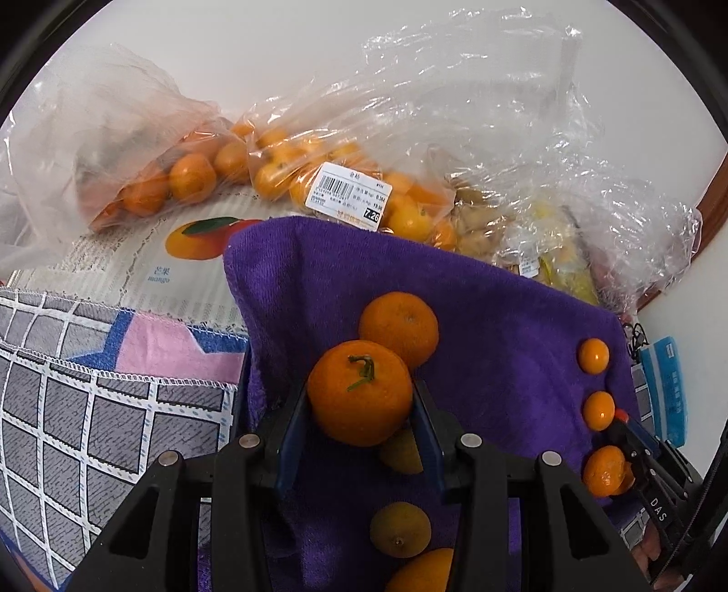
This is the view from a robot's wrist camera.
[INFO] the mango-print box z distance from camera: 5.5 in
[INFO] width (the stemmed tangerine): 1.6 in
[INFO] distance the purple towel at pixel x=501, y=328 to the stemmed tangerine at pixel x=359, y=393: 5.4 in
